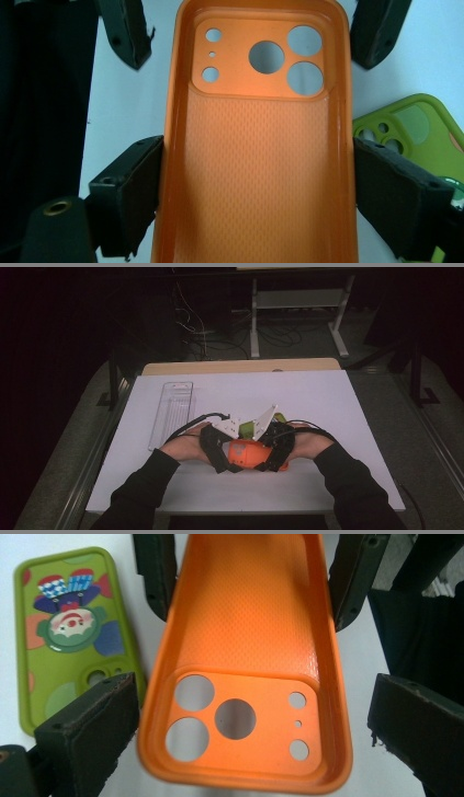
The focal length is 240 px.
How far is the soft orange rubber phone case at [257, 143] to the spot at [135, 144]?
about 43 mm
How far is it from the spot at [311, 44] over to the spot at [203, 195]?
about 161 mm
Need to know how much deeper the spot at [311, 44] is than the soft orange rubber phone case at [257, 143].
about 104 mm
Which one is less deep in the scene, the spot at [168, 43] or the spot at [159, 143]?
the spot at [159, 143]
Camera distance of the spot at [135, 144]?
about 80 mm
The spot at [168, 43] is how far from the spot at [0, 134]?
about 163 mm
Where along the depth axis is the spot at [0, 134], counting from the camera?
about 202 mm
